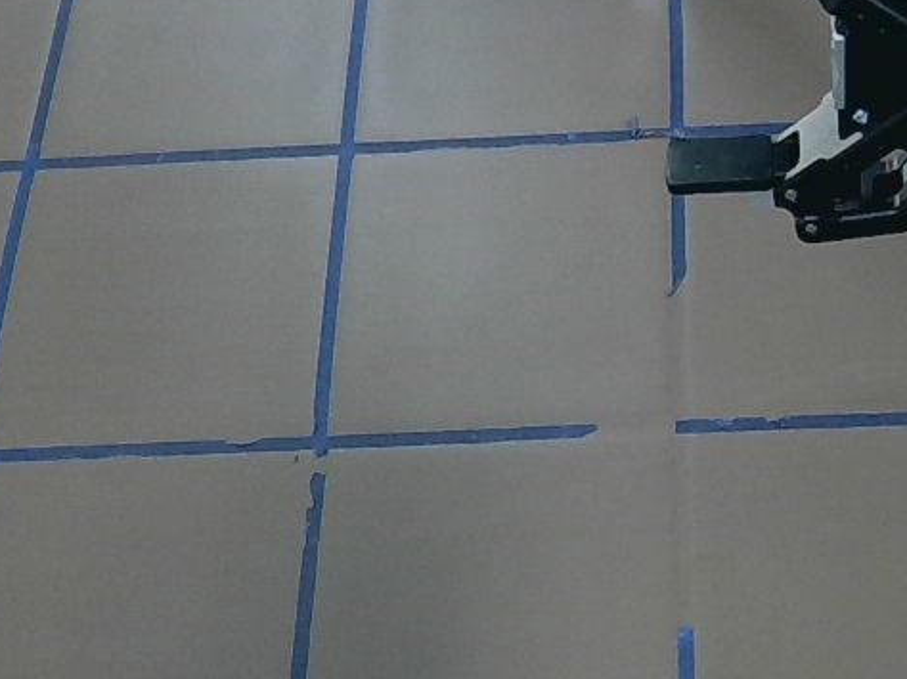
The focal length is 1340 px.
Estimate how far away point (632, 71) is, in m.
1.004
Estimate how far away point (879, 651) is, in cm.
81.6
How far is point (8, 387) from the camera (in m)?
0.924
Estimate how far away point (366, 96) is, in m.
1.010
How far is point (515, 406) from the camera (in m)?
0.901
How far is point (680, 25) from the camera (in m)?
1.024
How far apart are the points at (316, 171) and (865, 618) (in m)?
0.516
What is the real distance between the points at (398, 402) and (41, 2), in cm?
48.4
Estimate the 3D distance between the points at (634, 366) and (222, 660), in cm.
32.5
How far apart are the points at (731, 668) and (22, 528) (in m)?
0.473
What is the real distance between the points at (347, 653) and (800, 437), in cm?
32.0
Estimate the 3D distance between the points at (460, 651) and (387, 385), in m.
0.196
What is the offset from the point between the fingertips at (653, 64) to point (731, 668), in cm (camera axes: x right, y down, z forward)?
4.8, 26.1, 37.1
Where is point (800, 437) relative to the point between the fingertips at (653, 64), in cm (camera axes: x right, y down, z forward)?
9.6, 12.0, 43.1
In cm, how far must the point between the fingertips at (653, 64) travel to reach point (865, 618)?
46.8
